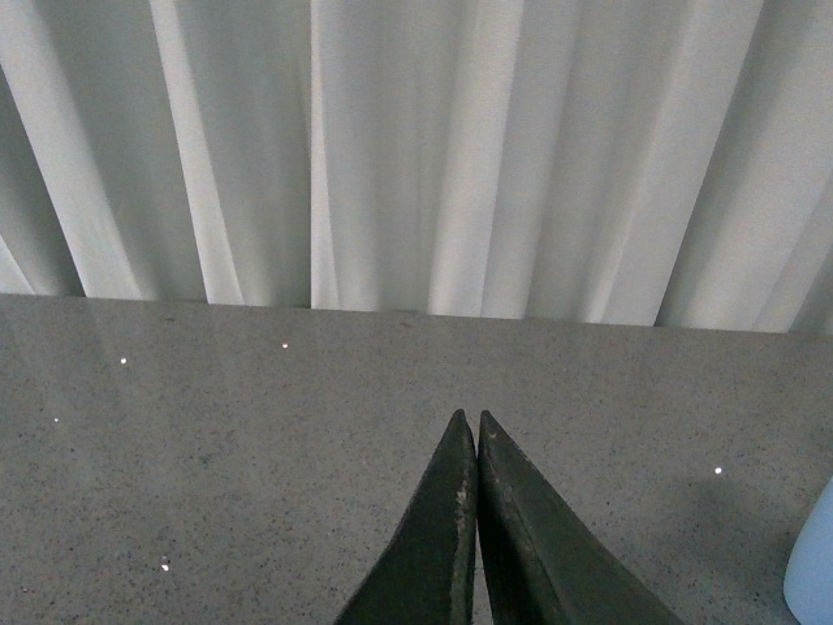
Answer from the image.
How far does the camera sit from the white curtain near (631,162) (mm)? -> It's 550 millimeters away.
